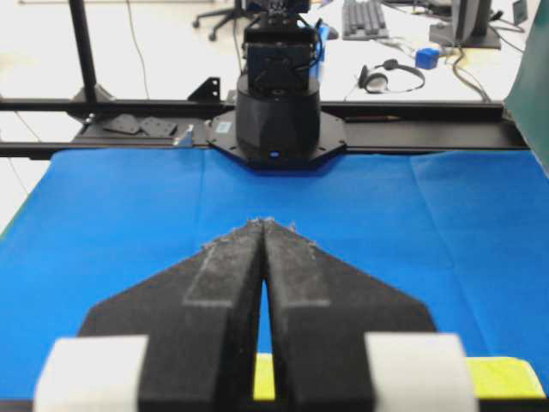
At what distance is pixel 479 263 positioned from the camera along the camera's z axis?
0.600m

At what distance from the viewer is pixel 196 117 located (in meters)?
0.908

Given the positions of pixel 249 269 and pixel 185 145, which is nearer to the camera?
pixel 249 269

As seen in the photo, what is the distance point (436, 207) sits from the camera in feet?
2.270

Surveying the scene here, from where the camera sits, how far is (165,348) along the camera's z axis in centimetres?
7.7

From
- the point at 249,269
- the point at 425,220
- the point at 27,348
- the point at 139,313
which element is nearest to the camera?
the point at 139,313

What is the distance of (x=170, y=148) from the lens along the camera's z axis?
31.80 inches

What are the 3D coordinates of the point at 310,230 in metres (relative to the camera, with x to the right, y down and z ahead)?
(0.046, 0.019, 0.644)

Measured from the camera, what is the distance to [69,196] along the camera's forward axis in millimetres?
686

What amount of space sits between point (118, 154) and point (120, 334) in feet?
2.435

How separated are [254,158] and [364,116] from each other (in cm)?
24.9

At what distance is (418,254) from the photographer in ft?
2.011

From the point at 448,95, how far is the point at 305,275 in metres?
1.130

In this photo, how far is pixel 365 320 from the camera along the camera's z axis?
0.081 metres

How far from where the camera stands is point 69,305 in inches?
20.52

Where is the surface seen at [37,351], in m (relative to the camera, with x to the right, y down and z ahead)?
(-0.197, 0.116, 0.471)

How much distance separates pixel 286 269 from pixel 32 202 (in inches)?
24.99

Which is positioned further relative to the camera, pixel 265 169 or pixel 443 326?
pixel 265 169

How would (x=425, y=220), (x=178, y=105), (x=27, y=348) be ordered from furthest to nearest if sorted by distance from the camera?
(x=178, y=105)
(x=425, y=220)
(x=27, y=348)

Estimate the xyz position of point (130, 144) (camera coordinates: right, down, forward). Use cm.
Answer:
(-20.7, -10.2, 82.3)

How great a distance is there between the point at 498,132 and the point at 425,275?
0.392 metres

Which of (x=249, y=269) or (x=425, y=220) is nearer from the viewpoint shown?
(x=249, y=269)

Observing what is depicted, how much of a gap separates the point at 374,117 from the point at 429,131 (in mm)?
91
